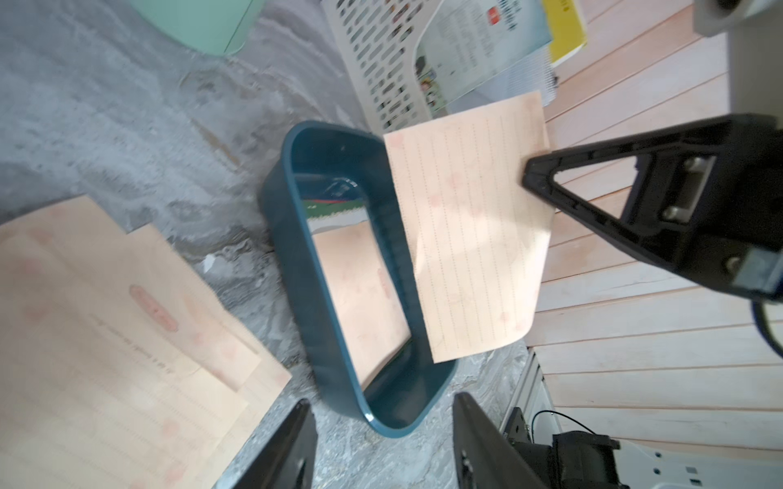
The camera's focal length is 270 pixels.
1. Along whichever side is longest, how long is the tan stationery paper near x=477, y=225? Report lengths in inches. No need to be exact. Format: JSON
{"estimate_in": 5}
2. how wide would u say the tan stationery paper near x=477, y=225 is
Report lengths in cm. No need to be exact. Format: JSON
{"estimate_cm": 9}
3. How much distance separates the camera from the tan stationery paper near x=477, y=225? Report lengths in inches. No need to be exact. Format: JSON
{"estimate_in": 6}
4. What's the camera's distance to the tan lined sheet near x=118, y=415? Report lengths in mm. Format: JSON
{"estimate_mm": 144}
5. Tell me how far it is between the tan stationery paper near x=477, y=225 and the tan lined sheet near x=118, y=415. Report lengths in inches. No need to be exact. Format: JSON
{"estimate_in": 9}
